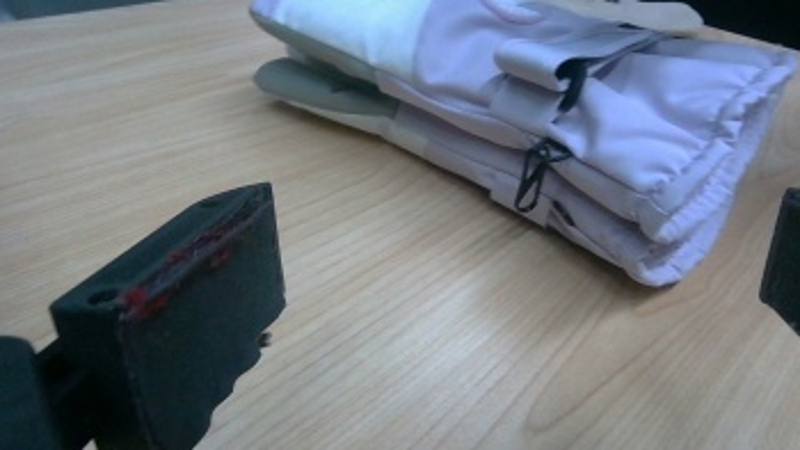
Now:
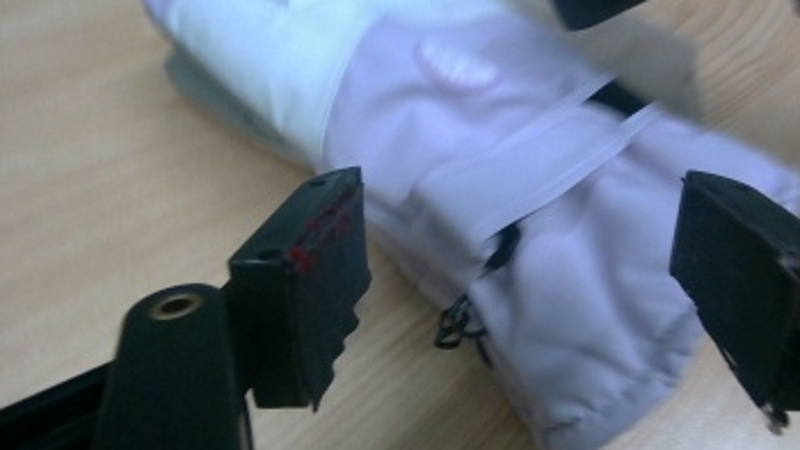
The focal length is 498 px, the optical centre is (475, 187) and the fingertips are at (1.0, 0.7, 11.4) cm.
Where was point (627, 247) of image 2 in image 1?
[668, 85]
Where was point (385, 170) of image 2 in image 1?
[466, 70]
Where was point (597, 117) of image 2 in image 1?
[627, 29]
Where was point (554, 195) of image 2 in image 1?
[609, 51]
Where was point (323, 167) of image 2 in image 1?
[413, 79]
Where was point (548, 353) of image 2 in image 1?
[626, 142]
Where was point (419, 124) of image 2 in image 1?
[488, 43]
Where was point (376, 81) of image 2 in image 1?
[450, 17]
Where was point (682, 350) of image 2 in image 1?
[735, 117]
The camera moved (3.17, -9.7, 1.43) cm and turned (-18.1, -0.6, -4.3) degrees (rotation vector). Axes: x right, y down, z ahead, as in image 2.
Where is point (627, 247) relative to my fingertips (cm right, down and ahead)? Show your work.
Same point in image 1: (668, 85)
Lens distortion: small
Without the rotation = (668, 85) rotated by (18.1, 0.6, 4.3) degrees = (713, -80)
Shift in y = -80 - 247 = -327 px
Pixels from centre = -80 - 187 = -267 px
Depth = (focal length * move down - pixels from centre * move ahead) / shift = (498 * (-9.7) - (-267) * 1.43) / (-327) = (-4830.6 - (-381.81)) / (-327) = -4448.79 / (-327) = 13.6 cm
Right of the camera = (x - centre x) * depth / focal length = (627 - 475) * 13.6 / 498 = 4.2 cm
Down from the camera = (y - centre y) * depth / focal length = (247 - 187) * 13.6 / 498 = 1.6 cm
Offset = (right, down, depth) - fingertips = (4.2, 1.6, 13.6) - (1.0, 0.7, 11.4) = (3.2, 0.9, 2.2) cm
Would the fingertips close on that exact spot? no
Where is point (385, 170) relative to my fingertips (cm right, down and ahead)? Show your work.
Same point in image 1: (466, 70)
Lens distortion: small
Without the rotation = (466, 70) rotated by (18.1, 0.6, 4.3) degrees = (487, -116)
Shift in y = -116 - 170 = -286 px
Pixels from centre = -116 - 187 = -303 px
Depth = (focal length * move down - pixels from centre * move ahead) / shift = (498 * (-9.7) - (-303) * 1.43) / (-286) = (-4830.6 - (-433.29)) / (-286) = -4397.31 / (-286) = 15.4 cm
Right of the camera = (x - centre x) * depth / focal length = (385 - 475) * 15.4 / 498 = -2.8 cm
Down from the camera = (y - centre y) * depth / focal length = (170 - 187) * 15.4 / 498 = -0.5 cm
Offset = (right, down, depth) - fingertips = (-2.8, -0.5, 15.4) - (1.0, 0.7, 11.4) = (-3.8, -1.2, 4.0) cm
Would the fingertips close on that exact spot? no
